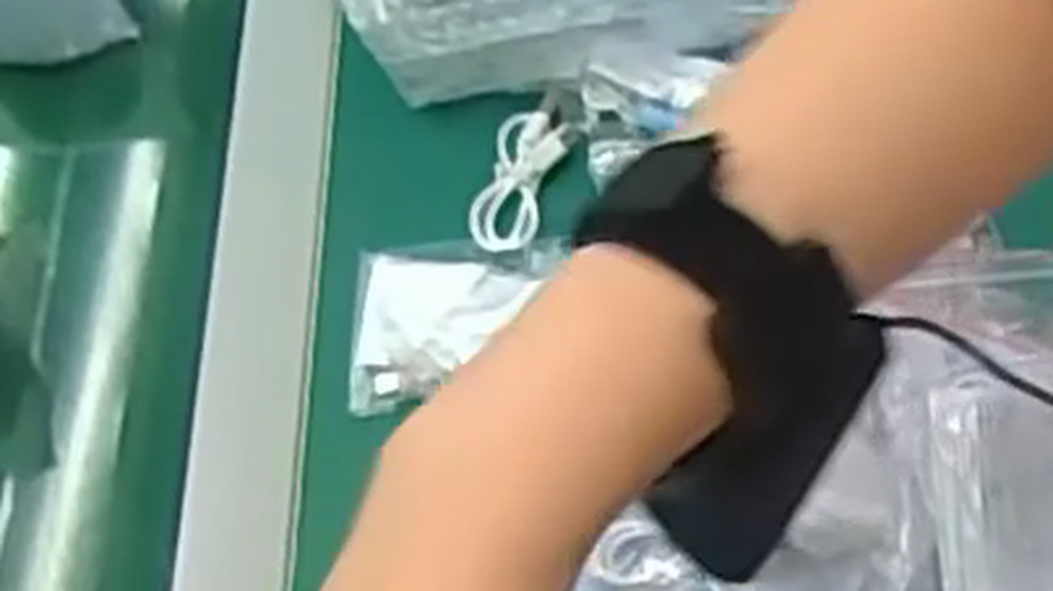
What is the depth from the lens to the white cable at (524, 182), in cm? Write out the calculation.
Edge pixels: (558, 91), (489, 254)
Actual size parallel to the image plane ≈ 7.0 cm
Size in pixels = sqrt((558 - 489)^2 + (254 - 91)^2) = 177 px
Focal length ≈ 1610 px
Distance = focal length * actual size / size in pixels = 1610 * 7.0 / 177 = 63.7 cm
